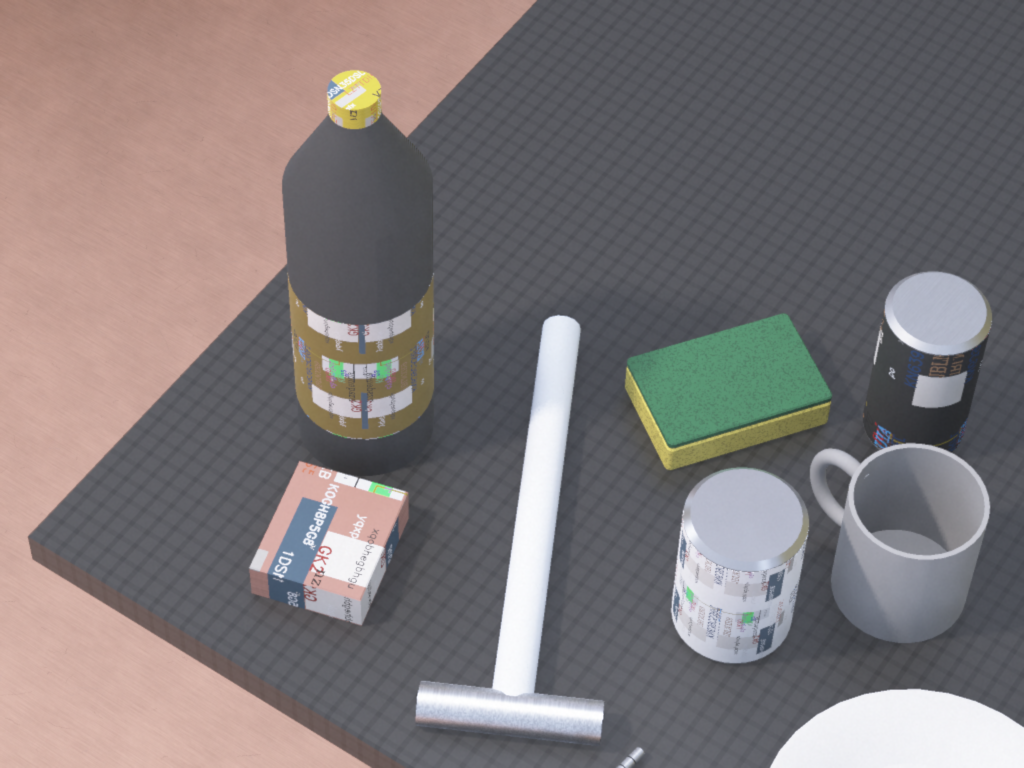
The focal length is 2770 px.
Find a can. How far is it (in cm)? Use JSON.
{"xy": [927, 361], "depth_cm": 169.7}
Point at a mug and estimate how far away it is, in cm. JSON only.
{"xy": [909, 519], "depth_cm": 173.9}
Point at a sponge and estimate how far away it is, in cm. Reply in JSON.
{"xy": [727, 391], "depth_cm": 178.0}
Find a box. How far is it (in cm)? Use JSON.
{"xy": [329, 543], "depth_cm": 170.4}
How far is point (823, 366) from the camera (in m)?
1.832
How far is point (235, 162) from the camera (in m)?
2.890
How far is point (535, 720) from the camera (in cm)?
163.8
